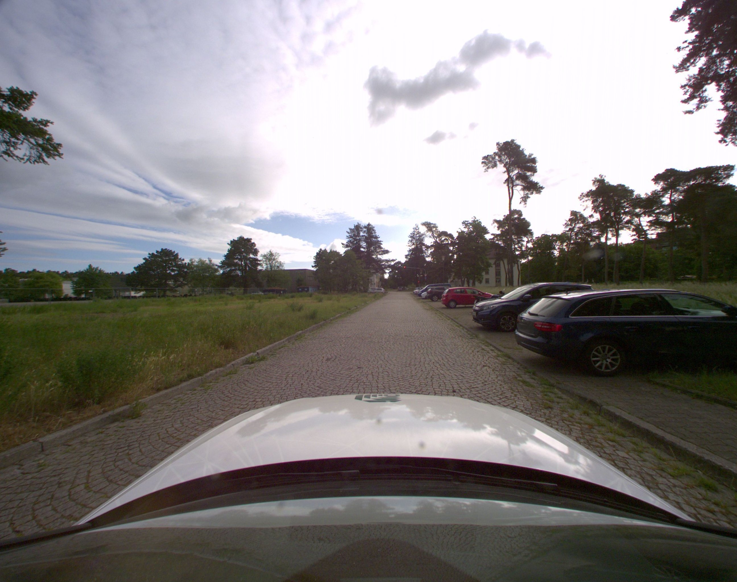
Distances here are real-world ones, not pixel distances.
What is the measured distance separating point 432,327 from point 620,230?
57286mm

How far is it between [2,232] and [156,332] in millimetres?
21688

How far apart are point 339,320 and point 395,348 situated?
7.24 metres

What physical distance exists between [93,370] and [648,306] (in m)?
9.60

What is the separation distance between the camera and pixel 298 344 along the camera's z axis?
802 cm

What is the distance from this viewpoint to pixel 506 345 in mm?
7166

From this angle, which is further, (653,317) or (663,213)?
(663,213)

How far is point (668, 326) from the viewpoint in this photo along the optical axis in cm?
455

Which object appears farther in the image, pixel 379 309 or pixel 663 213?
pixel 663 213

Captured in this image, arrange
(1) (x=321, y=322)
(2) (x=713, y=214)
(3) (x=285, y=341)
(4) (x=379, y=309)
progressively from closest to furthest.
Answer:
1. (3) (x=285, y=341)
2. (1) (x=321, y=322)
3. (4) (x=379, y=309)
4. (2) (x=713, y=214)

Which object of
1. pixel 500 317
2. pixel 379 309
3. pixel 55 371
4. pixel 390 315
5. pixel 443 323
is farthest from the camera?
pixel 379 309

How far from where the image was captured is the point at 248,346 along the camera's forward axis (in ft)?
23.5

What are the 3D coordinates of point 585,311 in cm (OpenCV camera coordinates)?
(373, 38, 487)

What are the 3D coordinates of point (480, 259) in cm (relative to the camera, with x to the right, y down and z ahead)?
(2663, -730, 6871)

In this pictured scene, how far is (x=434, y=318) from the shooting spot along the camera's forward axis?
42.6ft

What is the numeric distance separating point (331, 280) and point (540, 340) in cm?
5712

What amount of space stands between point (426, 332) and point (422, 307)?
38.5 feet

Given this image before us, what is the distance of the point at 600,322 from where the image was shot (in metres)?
4.72

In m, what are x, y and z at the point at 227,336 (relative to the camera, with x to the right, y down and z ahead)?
(-3.90, 1.24, 7.33)

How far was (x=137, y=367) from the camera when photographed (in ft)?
13.8

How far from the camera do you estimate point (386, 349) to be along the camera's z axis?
23.1ft

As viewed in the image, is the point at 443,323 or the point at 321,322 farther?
the point at 321,322

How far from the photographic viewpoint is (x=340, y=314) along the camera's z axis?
16.5 m
